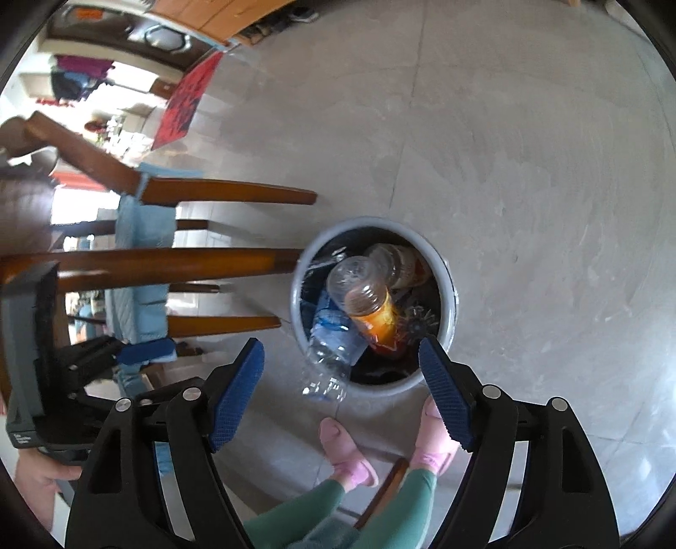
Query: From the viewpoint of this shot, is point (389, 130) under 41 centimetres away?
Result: No.
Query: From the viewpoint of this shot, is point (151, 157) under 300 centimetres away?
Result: Yes.
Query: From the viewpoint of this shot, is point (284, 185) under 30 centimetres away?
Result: No.
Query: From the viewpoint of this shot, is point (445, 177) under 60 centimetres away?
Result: Yes.
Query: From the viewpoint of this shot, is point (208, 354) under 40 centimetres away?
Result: No.
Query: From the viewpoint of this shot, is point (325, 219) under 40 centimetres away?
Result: No.
